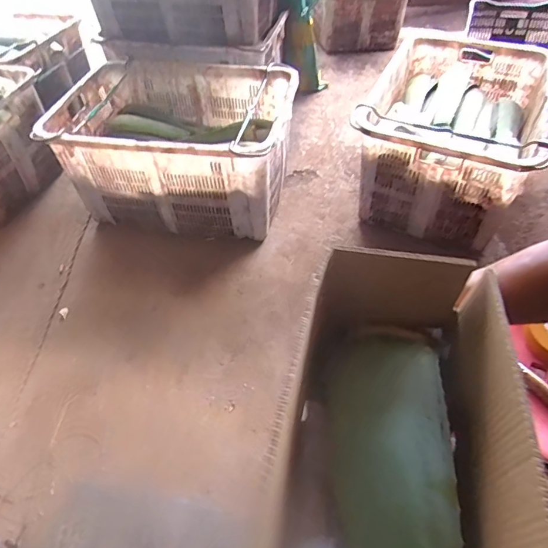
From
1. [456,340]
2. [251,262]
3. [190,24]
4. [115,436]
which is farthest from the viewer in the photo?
[190,24]

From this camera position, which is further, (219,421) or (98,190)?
(98,190)

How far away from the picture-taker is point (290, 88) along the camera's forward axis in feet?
4.243

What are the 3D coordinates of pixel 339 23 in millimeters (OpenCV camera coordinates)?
(363, -1393, 2424)

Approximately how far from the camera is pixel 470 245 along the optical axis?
4.460 feet

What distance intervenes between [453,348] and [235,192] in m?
0.877

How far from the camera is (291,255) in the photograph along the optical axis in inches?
54.60

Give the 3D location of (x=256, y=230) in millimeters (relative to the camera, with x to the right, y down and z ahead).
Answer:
(-55, -136, 1369)

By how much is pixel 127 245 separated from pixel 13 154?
0.493m

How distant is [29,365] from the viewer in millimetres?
1142

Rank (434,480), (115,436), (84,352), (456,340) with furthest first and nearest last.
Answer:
1. (84,352)
2. (115,436)
3. (456,340)
4. (434,480)

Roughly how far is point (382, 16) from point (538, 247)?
8.022ft

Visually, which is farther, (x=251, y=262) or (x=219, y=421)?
(x=251, y=262)

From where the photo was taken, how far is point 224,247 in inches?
54.47

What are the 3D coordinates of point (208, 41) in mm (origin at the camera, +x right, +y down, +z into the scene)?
(-236, -841, 1580)

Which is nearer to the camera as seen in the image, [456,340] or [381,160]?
[456,340]

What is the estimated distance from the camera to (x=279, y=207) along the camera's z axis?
1515 millimetres

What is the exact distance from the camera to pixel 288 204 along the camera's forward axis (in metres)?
1.527

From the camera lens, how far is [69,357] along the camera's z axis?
1.160 metres

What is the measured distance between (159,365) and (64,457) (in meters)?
0.289

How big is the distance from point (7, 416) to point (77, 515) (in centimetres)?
36.0

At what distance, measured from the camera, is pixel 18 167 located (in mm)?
1489

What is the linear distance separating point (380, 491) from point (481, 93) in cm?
166.7
